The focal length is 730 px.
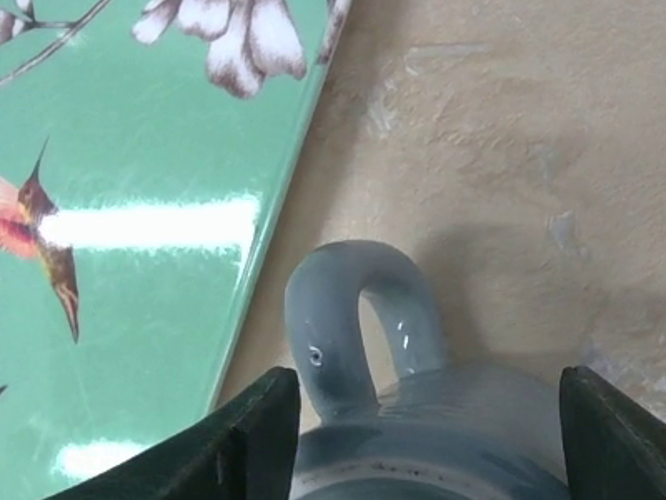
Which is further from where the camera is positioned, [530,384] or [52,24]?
[52,24]

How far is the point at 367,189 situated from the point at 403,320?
4.6 cm

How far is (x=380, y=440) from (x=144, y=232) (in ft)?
0.471

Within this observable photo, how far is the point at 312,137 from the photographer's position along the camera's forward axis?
0.767ft

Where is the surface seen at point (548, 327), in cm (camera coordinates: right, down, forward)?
(6.4, 2.3, 20.9)

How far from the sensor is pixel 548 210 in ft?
0.677

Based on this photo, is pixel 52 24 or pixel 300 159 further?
pixel 52 24

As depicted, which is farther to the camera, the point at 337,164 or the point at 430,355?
the point at 337,164

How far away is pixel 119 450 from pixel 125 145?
10.7 cm

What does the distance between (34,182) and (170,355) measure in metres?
0.078

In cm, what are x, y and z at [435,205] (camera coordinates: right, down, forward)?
(3.2, -1.3, 22.0)

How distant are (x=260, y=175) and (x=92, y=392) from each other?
103 millimetres

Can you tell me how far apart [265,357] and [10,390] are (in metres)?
0.106

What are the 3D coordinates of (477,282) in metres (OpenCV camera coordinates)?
(0.044, 0.010, 0.216)

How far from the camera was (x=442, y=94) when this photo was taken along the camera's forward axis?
217 millimetres

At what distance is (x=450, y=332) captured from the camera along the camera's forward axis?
8.69 inches

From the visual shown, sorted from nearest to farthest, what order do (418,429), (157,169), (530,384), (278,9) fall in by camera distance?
(418,429)
(530,384)
(278,9)
(157,169)

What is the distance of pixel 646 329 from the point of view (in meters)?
0.198

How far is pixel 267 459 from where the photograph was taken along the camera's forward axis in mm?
119

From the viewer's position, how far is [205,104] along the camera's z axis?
0.797 ft

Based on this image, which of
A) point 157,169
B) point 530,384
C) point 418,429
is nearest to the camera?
point 418,429

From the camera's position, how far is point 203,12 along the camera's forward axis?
24.1 cm

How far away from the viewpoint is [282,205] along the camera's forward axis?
0.231 metres
